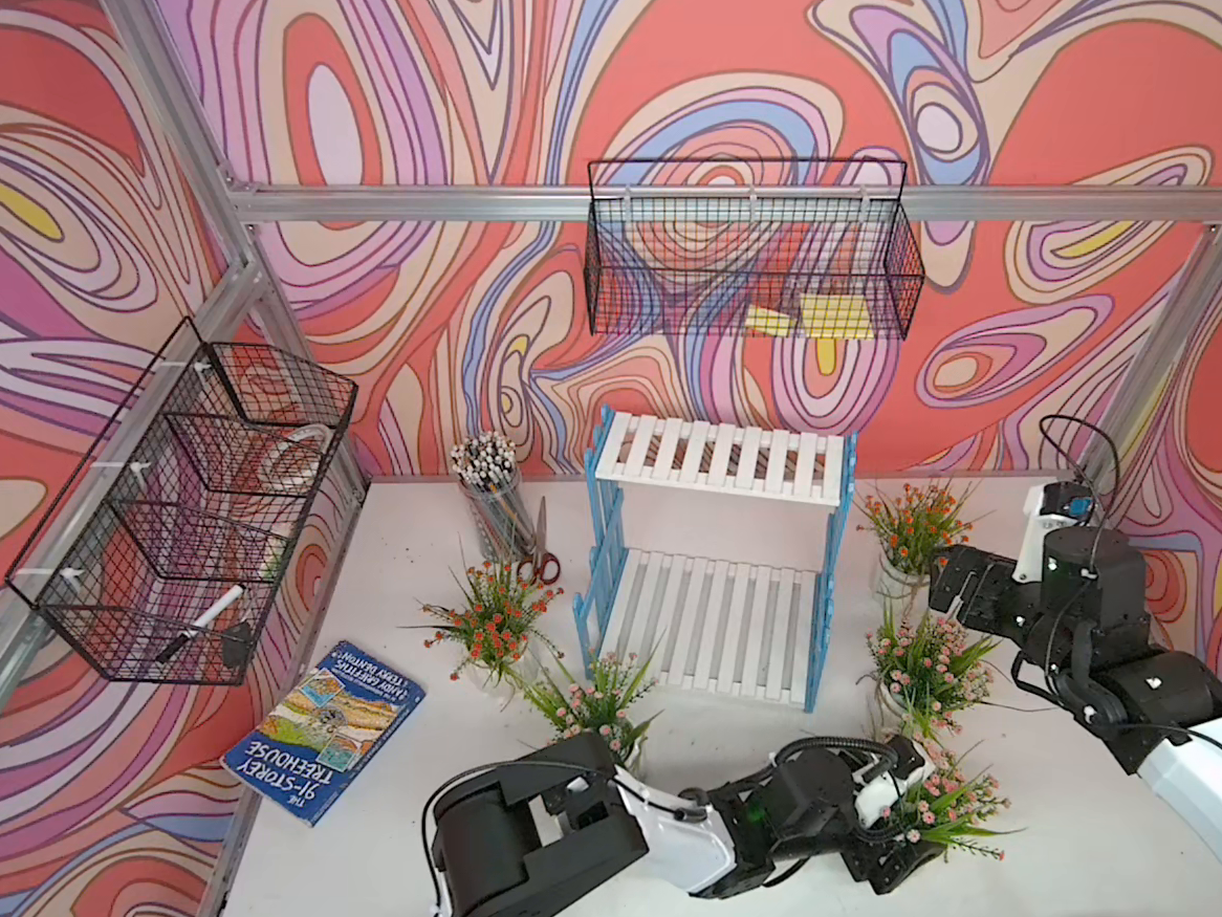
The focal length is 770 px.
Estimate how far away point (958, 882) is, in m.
0.84
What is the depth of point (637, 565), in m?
1.10
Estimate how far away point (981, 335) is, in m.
1.09
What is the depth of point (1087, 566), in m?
0.55
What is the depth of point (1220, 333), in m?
0.99
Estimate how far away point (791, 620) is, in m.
1.03
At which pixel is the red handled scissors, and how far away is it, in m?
(543, 567), 1.111 m
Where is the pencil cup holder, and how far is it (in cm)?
(483, 463), 98.6 cm
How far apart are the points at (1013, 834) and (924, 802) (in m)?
0.08
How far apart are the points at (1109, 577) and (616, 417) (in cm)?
56.0
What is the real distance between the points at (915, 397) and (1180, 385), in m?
0.35
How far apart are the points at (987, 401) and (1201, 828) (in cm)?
80.4
